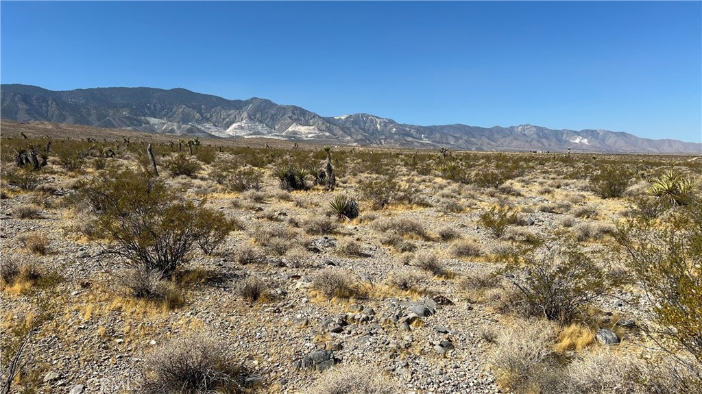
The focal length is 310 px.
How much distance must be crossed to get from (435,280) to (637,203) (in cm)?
1192

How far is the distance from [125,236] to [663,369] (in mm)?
8744

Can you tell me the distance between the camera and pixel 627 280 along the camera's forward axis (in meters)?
5.18

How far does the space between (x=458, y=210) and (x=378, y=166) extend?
57.3 feet

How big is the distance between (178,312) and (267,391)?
105 inches

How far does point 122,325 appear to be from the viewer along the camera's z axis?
524cm

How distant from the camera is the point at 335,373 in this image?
3957mm

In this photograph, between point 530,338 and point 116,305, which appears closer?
point 530,338

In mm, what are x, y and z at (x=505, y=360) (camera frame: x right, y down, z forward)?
(2131, 2249, 4297)

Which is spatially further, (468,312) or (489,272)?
(489,272)

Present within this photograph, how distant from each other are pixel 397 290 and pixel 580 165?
40.3 metres

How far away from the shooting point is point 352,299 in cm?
647

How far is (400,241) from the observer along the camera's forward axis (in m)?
10.0

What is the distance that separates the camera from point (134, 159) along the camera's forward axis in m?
33.9

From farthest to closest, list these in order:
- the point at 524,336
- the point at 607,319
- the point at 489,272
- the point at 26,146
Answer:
1. the point at 26,146
2. the point at 489,272
3. the point at 607,319
4. the point at 524,336

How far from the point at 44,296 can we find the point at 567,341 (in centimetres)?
932

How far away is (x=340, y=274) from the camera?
6824mm

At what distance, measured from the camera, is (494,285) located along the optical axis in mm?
6832

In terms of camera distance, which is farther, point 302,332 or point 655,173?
point 655,173

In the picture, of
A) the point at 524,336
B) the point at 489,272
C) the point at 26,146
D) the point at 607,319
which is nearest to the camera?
the point at 524,336

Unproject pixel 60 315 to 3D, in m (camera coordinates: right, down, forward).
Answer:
(-4.96, 2.03, 5.32)

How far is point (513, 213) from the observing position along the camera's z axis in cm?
1336

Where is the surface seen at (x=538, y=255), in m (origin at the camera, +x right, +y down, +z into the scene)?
(4.67, 1.47, 7.77)
